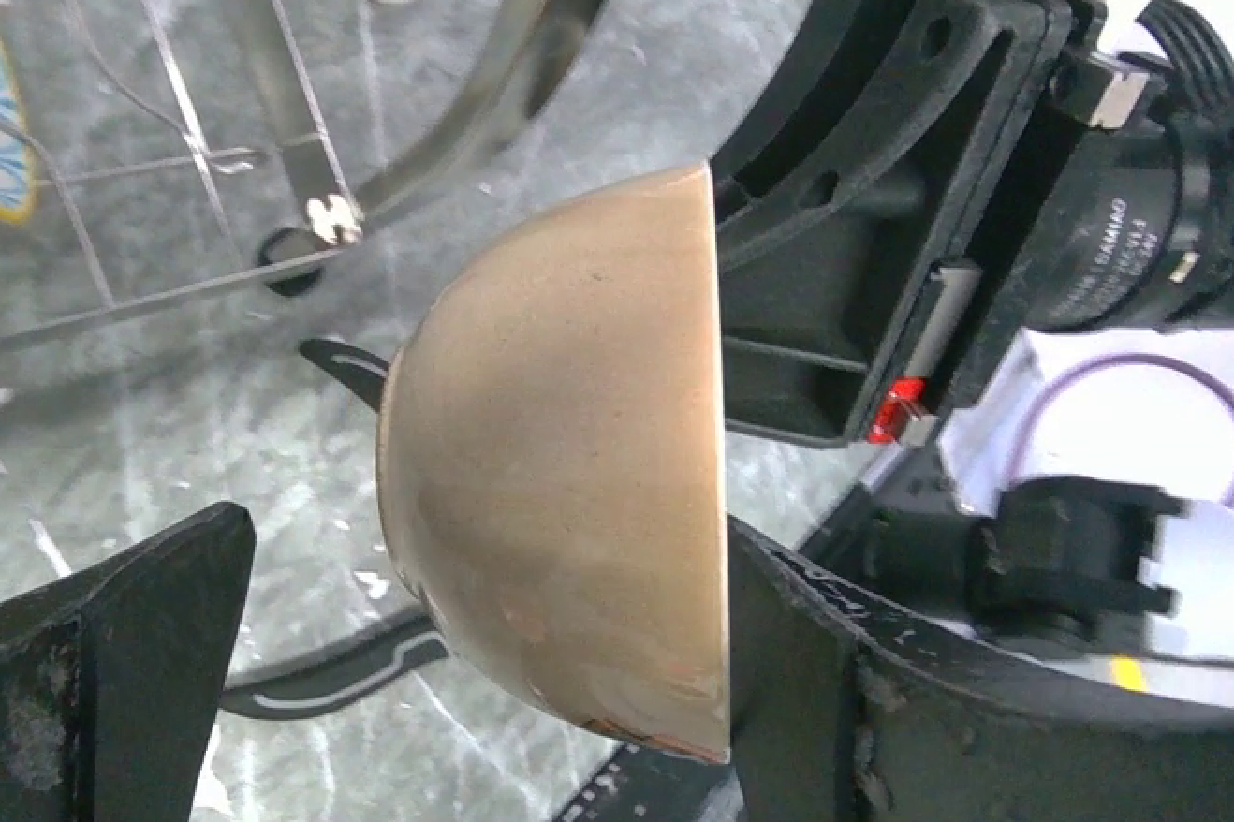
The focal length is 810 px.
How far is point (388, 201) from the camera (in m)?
0.215
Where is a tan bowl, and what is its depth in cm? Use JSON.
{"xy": [553, 420], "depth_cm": 11.6}
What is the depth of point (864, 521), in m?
0.488
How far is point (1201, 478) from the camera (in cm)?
60.0
